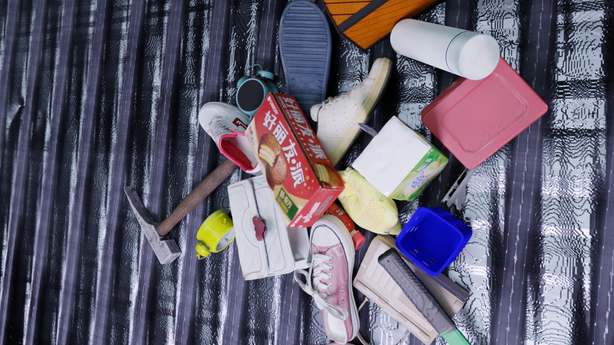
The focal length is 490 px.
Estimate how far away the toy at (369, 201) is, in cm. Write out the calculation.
Opposite edges: (337, 172), (398, 220)
True size across the line of sight ≈ 13.6 cm
Size in pixels = √((398 − 337)² + (220 − 172)²) = 78 px
Depth = focal length × true size ÷ size in pixels = 490 × 13.6 ÷ 78 = 85.4 cm
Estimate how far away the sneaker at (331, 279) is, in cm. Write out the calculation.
Opposite edges: (323, 215), (331, 340)
True size across the line of sight ≈ 22.5 cm
Size in pixels = √((331 − 323)² + (340 − 215)²) = 125 px
Depth = focal length × true size ÷ size in pixels = 490 × 22.5 ÷ 125 = 88.2 cm
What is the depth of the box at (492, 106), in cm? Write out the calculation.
Opposite edges: (443, 144), (523, 79)
True size across the line of sight ≈ 16.7 cm
Size in pixels = √((523 − 443)² + (144 − 79)²) = 103 px
Depth = focal length × true size ÷ size in pixels = 490 × 16.7 ÷ 103 = 79.4 cm
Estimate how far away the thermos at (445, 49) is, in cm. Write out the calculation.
Opposite edges: (389, 37), (498, 61)
True size across the line of sight ≈ 17.9 cm
Size in pixels = √((498 − 389)² + (61 − 37)²) = 112 px
Depth = focal length × true size ÷ size in pixels = 490 × 17.9 ÷ 112 = 78.3 cm
